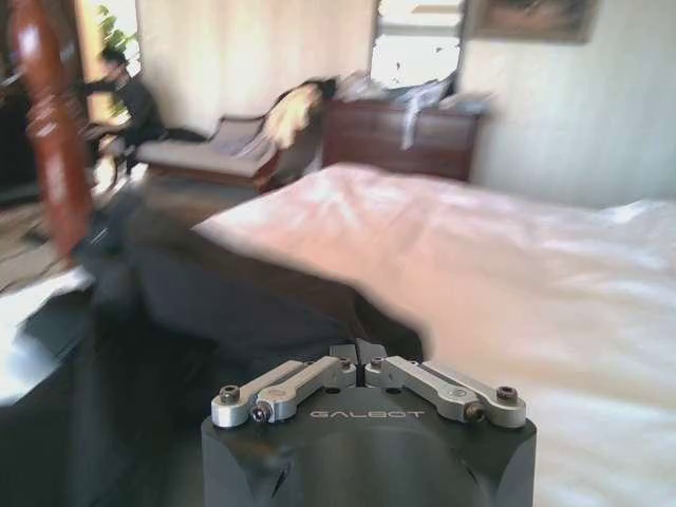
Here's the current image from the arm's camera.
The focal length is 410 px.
| the dark fabric at column 212, row 306 distance to camera | 34 centimeters |
| pixel column 271, row 77 distance to camera | 375 centimeters |
| pixel column 467, row 43 distance to camera | 315 centimeters |
| pixel column 219, row 57 distance to camera | 386 centimeters |
| pixel column 357, row 15 distance to camera | 335 centimeters |
| pixel column 612, row 329 distance to camera | 62 centimeters |
| lens-to-pixel column 425, row 320 distance | 61 centimeters |
| camera range to pixel column 563, row 78 | 302 centimeters |
